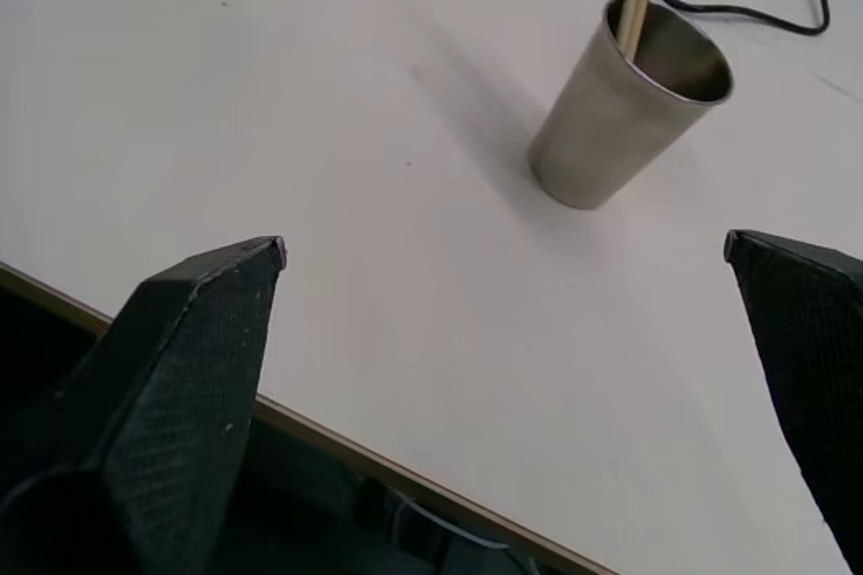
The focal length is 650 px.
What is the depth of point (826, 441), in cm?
7.5
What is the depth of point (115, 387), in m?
0.059
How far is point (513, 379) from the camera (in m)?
0.239
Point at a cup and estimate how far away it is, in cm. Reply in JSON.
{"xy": [618, 112], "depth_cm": 25.3}
